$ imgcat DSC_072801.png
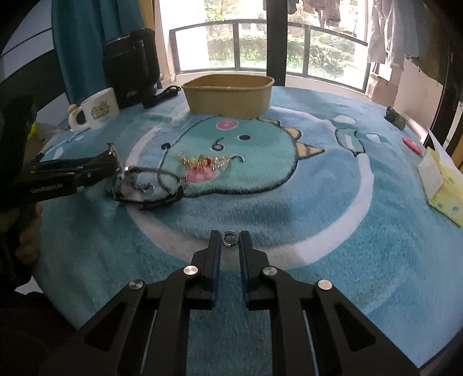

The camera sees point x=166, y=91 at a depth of 385 millimetres.
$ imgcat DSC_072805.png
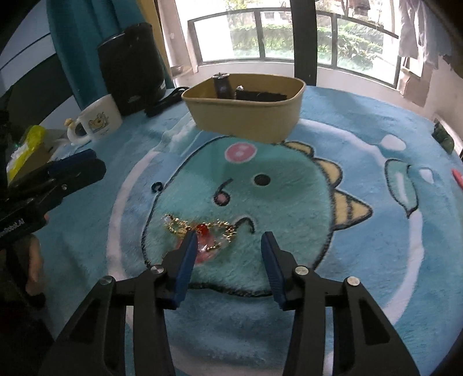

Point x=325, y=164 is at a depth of 165 millimetres.
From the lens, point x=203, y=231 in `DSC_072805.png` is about 142 millimetres away.
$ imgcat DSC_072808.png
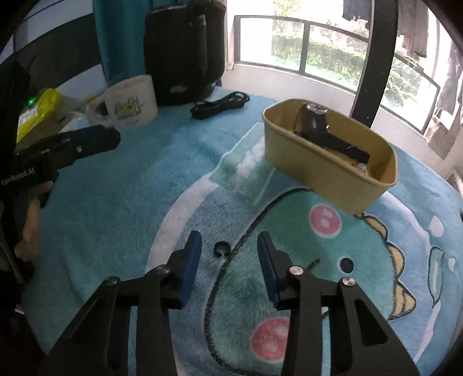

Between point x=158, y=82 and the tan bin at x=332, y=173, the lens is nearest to the tan bin at x=332, y=173.
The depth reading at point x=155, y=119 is 283 millimetres.
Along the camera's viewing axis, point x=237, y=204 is 167 millimetres out.
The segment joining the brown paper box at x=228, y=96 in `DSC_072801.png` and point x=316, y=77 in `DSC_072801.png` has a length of 1865 millimetres.
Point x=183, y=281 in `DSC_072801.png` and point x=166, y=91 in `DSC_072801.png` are 455 millimetres apart.
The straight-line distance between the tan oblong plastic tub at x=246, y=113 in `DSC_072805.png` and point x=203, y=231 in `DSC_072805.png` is 129 millimetres.
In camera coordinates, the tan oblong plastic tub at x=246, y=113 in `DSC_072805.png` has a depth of 178 millimetres.
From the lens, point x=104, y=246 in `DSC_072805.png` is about 145 millimetres away.
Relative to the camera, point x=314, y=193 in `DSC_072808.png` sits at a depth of 173 millimetres.
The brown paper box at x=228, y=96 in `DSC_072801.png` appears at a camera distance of 250 millimetres.
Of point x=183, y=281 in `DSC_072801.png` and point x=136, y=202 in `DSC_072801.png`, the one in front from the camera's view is point x=183, y=281 in `DSC_072801.png`.
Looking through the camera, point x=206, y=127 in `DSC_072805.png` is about 236 millimetres away.
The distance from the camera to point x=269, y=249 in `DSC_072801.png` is 128 millimetres.
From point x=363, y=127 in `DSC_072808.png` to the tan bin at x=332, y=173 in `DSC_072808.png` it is 109 millimetres.
